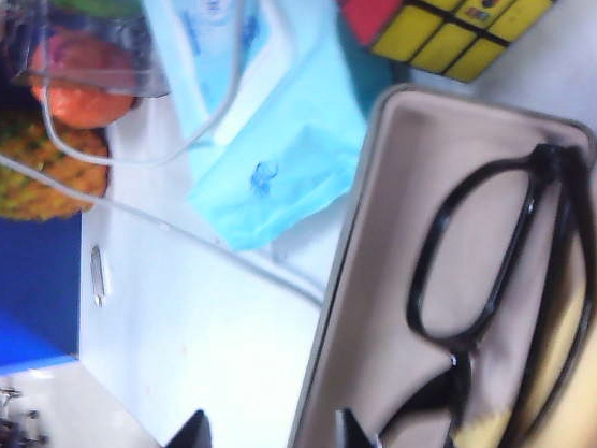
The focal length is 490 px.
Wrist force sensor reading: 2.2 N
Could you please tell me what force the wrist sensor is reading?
The wrist force sensor is reading 2.2 N.
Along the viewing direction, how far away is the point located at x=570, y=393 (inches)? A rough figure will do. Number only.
5
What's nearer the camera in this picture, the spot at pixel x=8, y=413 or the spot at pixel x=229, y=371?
spot at pixel x=229, y=371
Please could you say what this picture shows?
The picture shows a slightly blurry close view of a white surface holding black glasses in a case, a light blue packet, a puzzle cube and some orange, fruit-like items.
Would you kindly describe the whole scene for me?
A pair of black-framed glasses rests in an open case on a white surface, with something yellow lying at the lower right. Nearby are a light blue packet, part of a colorful puzzle cube, a thin pale cable and some orange, fruit-like objects. The dark tips of what seems to be the gripper show at the bottom edge.
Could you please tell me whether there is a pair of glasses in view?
Yes, there is.
